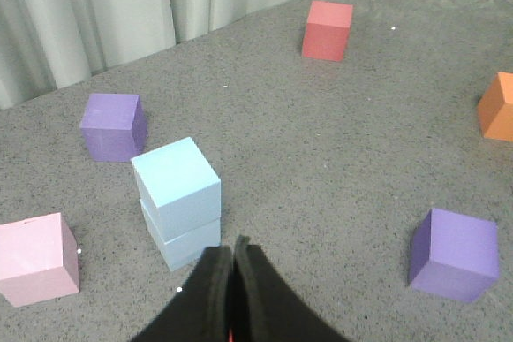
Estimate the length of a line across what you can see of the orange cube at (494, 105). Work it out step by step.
Actual span ≈ 8.0 cm
Edge pixels: (494, 76), (494, 139)
Span in the image = 139 − 76 = 63 px
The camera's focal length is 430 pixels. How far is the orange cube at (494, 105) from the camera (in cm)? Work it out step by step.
Depth = focal length × actual span ÷ span in the image = 430 × 8.0 ÷ 63 = 54.6 cm
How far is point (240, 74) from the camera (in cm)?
64.7
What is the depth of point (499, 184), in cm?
52.2
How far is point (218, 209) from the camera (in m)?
0.407
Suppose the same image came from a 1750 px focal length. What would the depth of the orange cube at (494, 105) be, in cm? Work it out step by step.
Depth = focal length × actual span ÷ span in the image = 1750 × 8.0 ÷ 63 = 222.2 cm
